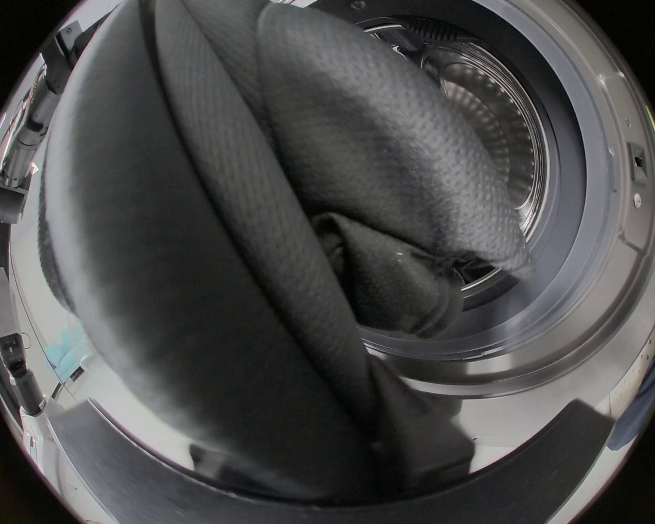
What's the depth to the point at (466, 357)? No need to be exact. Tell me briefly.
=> 0.12 m or so.
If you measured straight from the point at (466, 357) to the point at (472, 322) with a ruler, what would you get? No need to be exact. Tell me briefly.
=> The distance is about 0.03 m.
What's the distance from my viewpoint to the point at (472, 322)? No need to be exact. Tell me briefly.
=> Close to 0.13 m.
